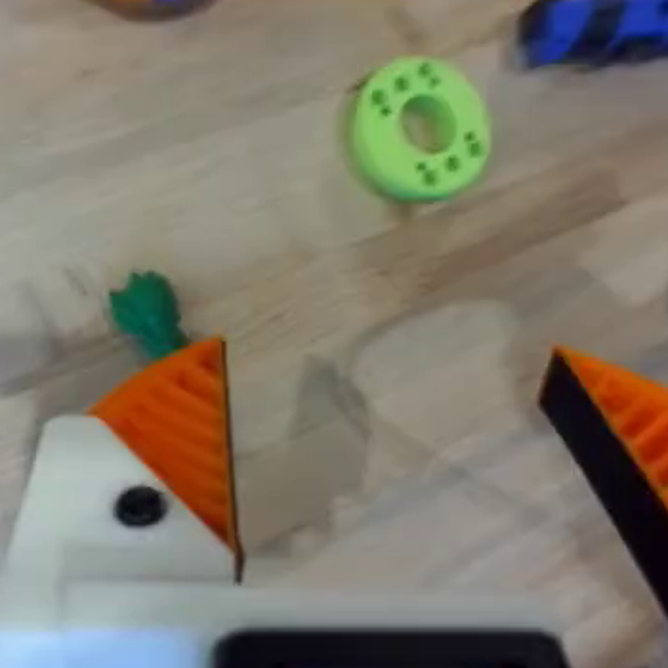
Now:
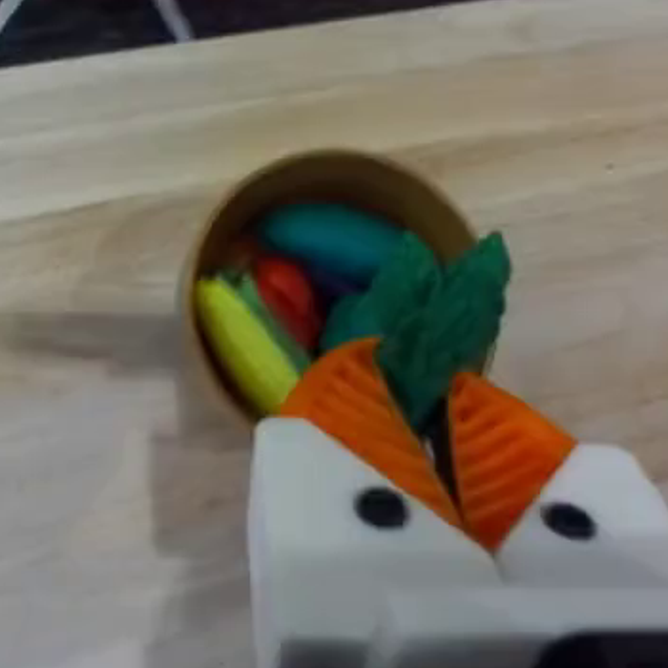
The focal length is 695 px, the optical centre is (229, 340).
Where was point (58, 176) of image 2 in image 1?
out of view
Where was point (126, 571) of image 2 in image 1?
[13, 135]
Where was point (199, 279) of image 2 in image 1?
out of view
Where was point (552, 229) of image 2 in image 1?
out of view
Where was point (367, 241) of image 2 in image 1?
out of view
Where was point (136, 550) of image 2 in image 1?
[19, 116]
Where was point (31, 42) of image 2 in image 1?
out of view
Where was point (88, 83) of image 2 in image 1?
out of view
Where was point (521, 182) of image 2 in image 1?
out of view
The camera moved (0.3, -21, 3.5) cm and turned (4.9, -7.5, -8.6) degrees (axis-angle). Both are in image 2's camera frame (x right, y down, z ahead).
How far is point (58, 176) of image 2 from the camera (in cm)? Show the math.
Same point in image 1: out of view, so can't triangulate
Depth by eye ≈ 39.1 cm
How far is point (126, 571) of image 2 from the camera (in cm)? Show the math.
Same point in image 1: (13, 135)
Lens distortion: small
Without the rotation = (13, 135) rotated by (-4.9, 7.5, 8.6) degrees = (139, 181)
Disparity in y = 181 - 571 = -390 px
Pixels from centre = 181 - 340 = -159 px
Depth = (focal length × move down - pixels from centre × move ahead) / disparity = (695 × (-21) - (-159) × 3.5) / (-390) = (-14595 - (-556.5)) / (-390) = -14038.5 / (-390) = 36.0 cm
